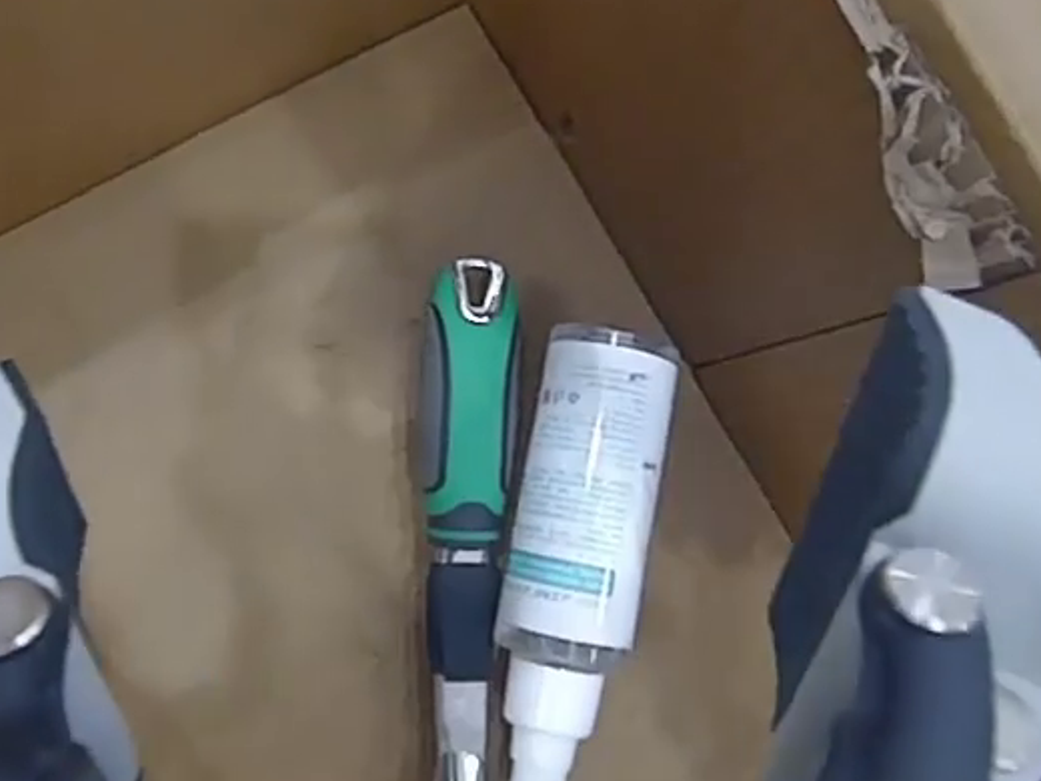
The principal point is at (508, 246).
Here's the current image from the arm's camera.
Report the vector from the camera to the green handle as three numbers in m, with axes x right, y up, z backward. (-0.006, -0.020, -0.287)
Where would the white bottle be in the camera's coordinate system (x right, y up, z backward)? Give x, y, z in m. (0.032, -0.035, -0.277)
